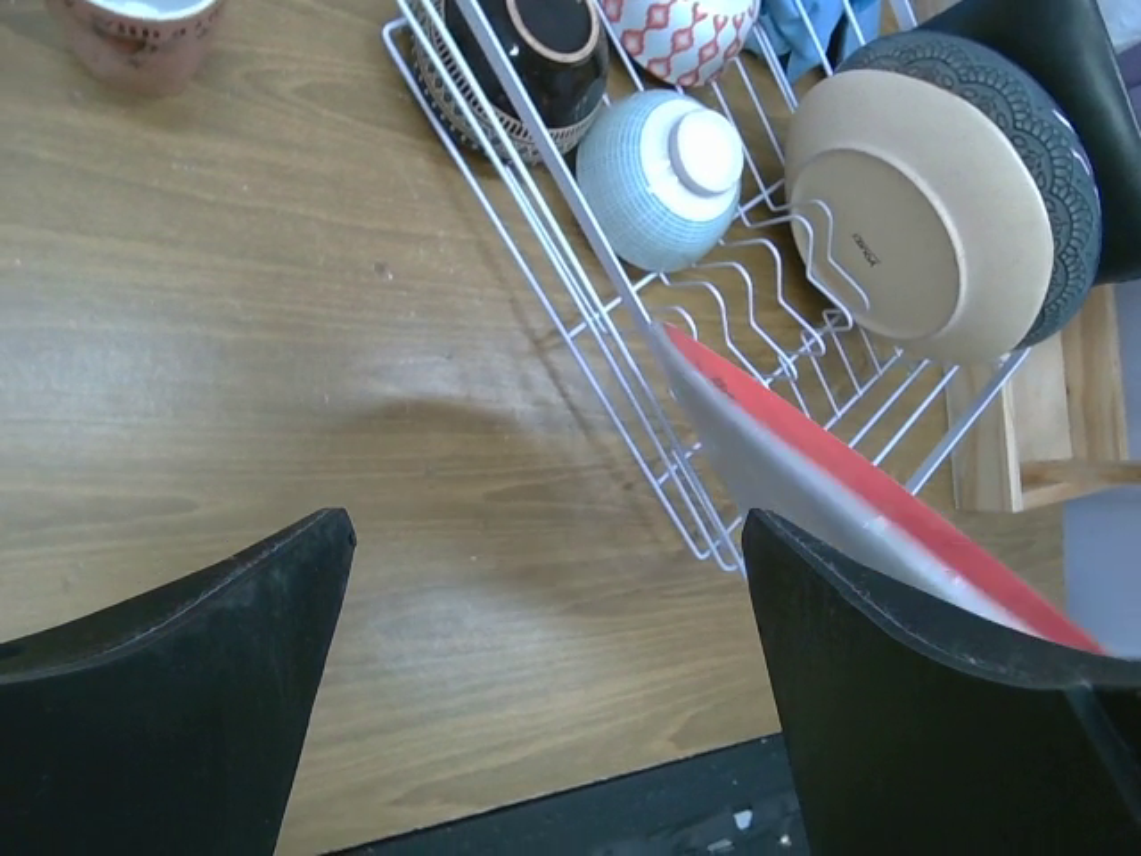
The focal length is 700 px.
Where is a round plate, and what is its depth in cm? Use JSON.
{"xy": [924, 197], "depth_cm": 37.8}
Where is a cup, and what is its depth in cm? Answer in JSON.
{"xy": [145, 49], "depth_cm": 26.7}
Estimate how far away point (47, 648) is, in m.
0.077
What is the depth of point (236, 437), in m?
0.338
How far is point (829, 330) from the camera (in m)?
0.547
